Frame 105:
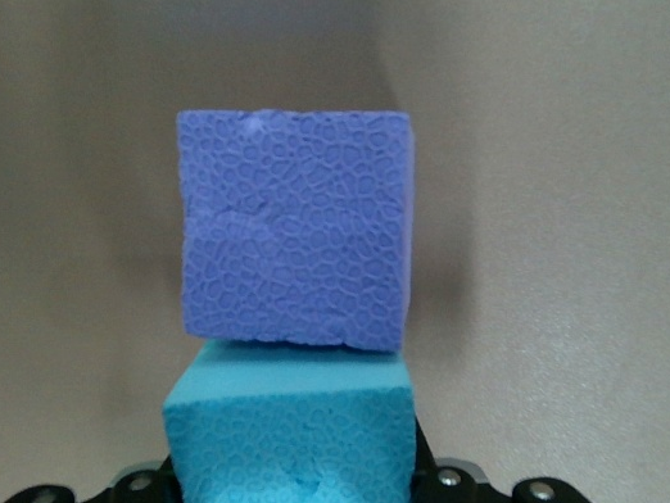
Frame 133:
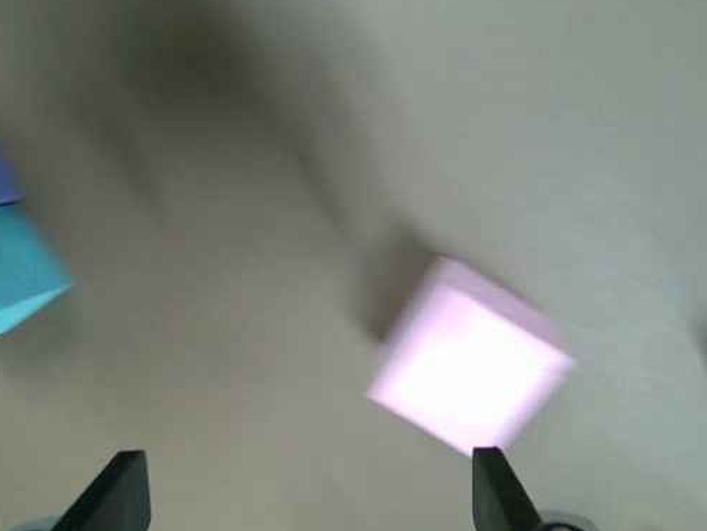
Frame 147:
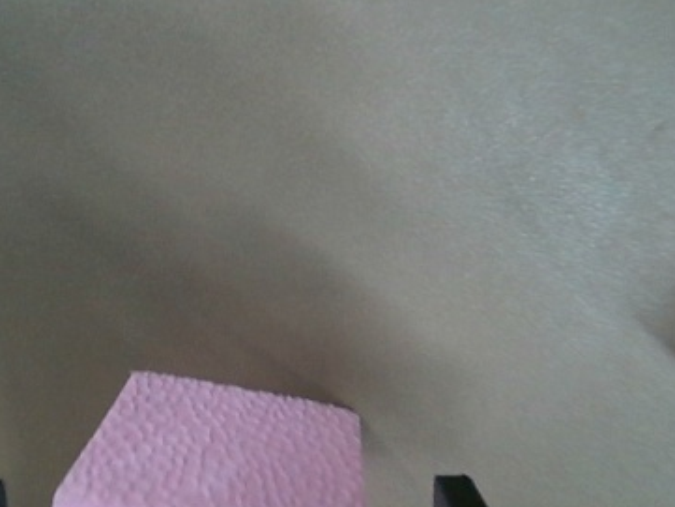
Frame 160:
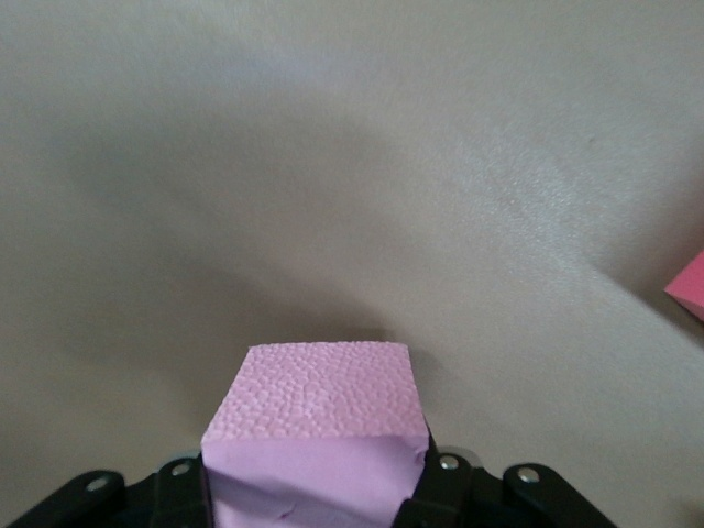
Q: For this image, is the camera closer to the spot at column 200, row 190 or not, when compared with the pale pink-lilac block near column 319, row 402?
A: no
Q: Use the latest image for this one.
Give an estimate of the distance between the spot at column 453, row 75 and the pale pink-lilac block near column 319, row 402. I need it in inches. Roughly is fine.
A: 5 inches
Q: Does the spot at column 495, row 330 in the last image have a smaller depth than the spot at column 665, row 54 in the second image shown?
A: yes
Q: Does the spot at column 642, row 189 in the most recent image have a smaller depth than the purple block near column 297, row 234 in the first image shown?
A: no
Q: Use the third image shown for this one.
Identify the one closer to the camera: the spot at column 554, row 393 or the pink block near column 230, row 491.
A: the pink block near column 230, row 491
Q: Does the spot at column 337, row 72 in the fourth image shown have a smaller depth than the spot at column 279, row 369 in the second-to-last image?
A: yes
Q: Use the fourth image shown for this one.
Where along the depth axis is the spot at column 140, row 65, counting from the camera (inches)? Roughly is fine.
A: 6 inches
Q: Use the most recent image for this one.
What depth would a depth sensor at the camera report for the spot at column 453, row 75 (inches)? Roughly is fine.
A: 6 inches
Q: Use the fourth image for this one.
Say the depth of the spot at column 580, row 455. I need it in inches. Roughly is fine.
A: 7 inches
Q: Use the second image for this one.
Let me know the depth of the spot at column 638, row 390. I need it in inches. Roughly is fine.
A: 11 inches
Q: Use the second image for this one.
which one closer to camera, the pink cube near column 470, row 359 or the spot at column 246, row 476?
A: the pink cube near column 470, row 359
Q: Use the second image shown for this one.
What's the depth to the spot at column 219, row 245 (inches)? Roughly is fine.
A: 12 inches
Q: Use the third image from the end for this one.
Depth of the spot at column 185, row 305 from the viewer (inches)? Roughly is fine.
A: 13 inches
